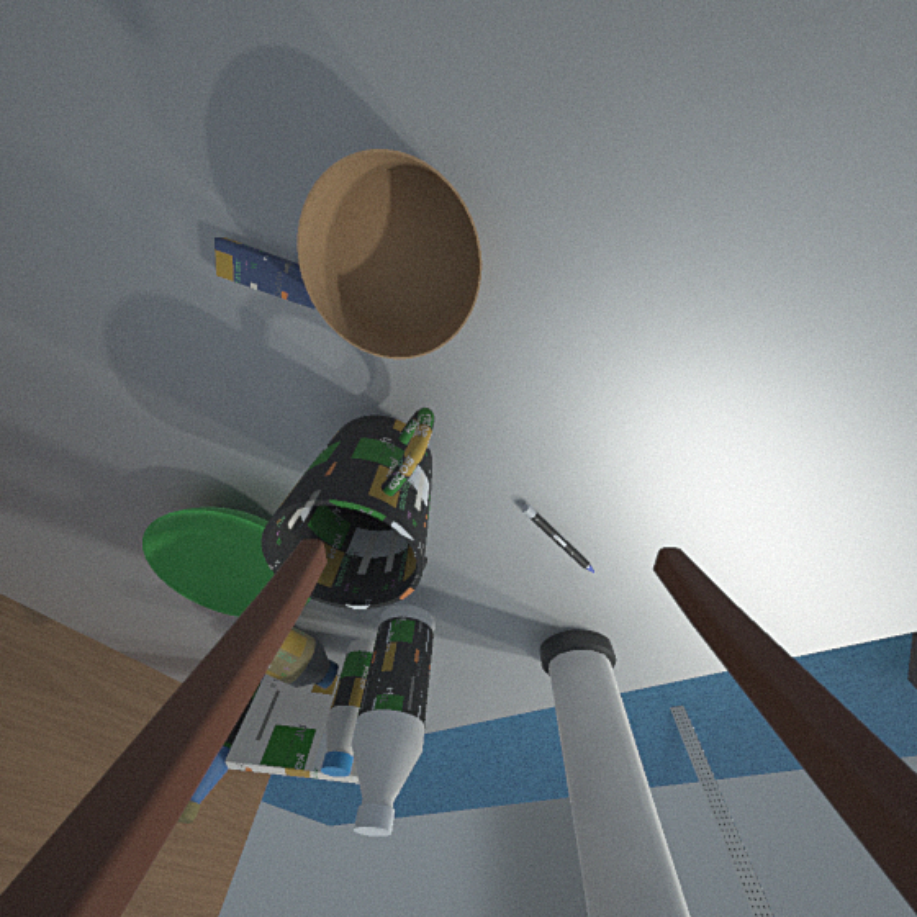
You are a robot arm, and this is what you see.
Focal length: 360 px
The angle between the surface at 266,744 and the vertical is 0°.
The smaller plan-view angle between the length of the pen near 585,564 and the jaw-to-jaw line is 46°.
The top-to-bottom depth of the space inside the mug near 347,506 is 104 mm.
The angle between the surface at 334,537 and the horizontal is 87°.
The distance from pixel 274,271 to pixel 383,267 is 65 mm.
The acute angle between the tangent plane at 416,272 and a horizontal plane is 0°.
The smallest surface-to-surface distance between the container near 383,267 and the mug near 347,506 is 33 mm.
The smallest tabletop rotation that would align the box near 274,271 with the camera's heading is 75°.
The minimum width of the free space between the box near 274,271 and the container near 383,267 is 9 mm.
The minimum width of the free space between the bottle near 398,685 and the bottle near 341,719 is 34 mm.
